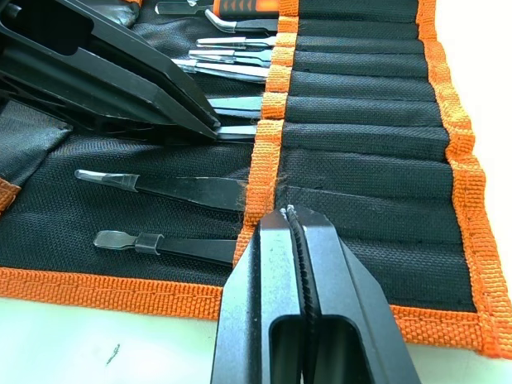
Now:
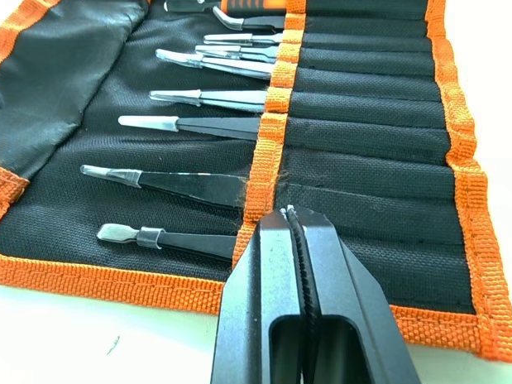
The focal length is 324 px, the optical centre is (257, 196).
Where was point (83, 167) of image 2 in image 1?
[78, 172]
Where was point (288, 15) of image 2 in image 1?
[281, 18]
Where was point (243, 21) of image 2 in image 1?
[236, 24]
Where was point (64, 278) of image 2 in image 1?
[61, 288]
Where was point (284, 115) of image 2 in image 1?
[281, 121]
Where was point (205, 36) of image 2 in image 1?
[198, 40]
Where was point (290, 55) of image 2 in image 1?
[285, 59]
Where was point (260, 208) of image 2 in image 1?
[260, 212]
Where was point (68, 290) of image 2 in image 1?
[65, 300]
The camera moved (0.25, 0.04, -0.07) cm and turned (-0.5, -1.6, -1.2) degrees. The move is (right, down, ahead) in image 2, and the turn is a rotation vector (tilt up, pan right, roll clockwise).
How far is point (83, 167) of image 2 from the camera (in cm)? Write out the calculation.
In image 1: (78, 172)
Lens distortion: small
With the camera's turn undone = (78, 172) rotated by (0.5, 1.6, 1.2) degrees = (90, 166)
Shift in x = 90 - 83 = 7 px, too small to triangulate
Depth ≈ 12.6 cm
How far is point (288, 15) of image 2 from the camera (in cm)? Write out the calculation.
In image 1: (281, 18)
Lens distortion: small
With the camera's turn undone = (281, 18) rotated by (0.5, 1.6, 1.2) degrees = (294, 14)
Shift in x = 294 - 288 = 6 px, too small to triangulate
Depth ≈ 16.8 cm
